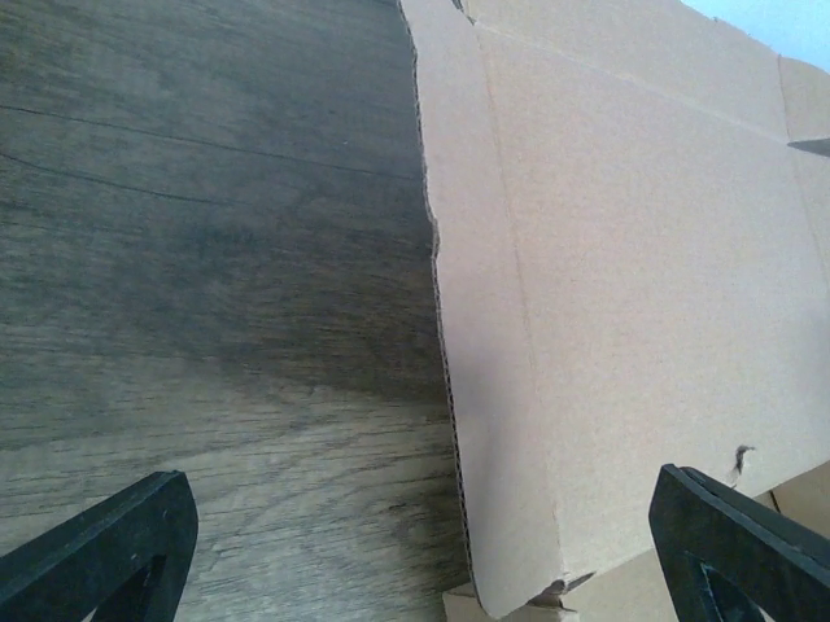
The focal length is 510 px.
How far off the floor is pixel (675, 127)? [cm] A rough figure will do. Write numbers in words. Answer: Ten centimetres
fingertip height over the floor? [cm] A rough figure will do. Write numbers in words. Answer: Thirteen centimetres
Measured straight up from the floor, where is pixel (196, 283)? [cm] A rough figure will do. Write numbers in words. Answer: Zero centimetres
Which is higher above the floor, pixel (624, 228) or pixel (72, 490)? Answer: Pixel (624, 228)
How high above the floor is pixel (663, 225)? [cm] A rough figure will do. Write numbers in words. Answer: Nine centimetres
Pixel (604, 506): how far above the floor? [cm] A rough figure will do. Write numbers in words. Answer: Nine centimetres
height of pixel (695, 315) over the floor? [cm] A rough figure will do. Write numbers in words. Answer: Nine centimetres
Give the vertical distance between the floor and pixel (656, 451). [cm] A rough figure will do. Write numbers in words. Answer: Eight centimetres
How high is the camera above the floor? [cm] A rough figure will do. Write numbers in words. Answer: Twenty-two centimetres
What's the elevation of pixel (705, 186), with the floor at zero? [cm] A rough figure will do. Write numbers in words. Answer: Nine centimetres
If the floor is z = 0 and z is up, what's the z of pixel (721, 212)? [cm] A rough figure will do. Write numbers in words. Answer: Nine centimetres
